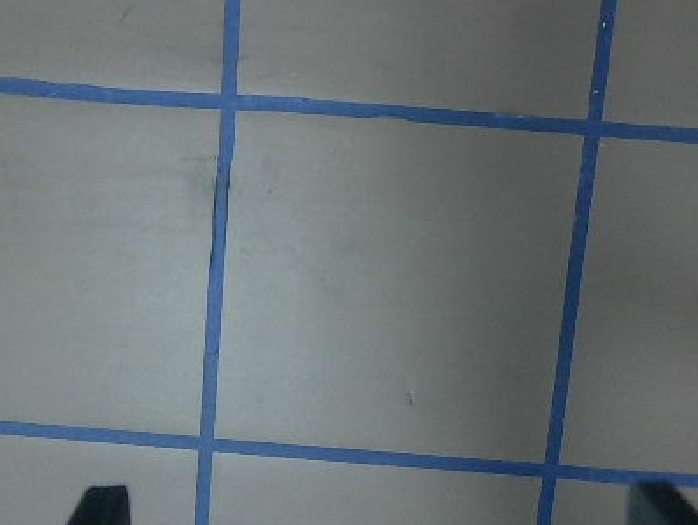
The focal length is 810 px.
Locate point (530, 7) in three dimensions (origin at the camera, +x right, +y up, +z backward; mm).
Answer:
(117, 165, -521)

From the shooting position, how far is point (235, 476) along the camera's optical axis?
57.8cm

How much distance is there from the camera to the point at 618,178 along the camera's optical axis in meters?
0.545

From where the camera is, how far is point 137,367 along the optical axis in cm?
56.0

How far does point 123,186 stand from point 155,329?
100 millimetres

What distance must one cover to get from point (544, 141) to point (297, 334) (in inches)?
8.28

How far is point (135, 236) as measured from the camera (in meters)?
0.542

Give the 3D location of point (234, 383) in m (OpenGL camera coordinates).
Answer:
(-0.080, -0.083, -0.565)

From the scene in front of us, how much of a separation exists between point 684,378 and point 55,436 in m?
0.438

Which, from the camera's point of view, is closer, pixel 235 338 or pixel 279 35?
pixel 279 35

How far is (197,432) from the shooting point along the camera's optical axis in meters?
0.571

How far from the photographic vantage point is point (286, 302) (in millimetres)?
555

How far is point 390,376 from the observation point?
56.7 centimetres

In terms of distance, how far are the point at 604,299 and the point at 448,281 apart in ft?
0.349

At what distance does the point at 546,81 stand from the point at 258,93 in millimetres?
189

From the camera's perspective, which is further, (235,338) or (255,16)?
(235,338)

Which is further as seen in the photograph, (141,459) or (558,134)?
(141,459)

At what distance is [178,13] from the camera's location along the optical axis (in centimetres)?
51.4

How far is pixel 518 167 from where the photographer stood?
54.1cm

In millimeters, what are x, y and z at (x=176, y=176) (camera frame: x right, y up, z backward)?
(-115, 57, -535)

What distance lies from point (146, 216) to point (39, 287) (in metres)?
0.089
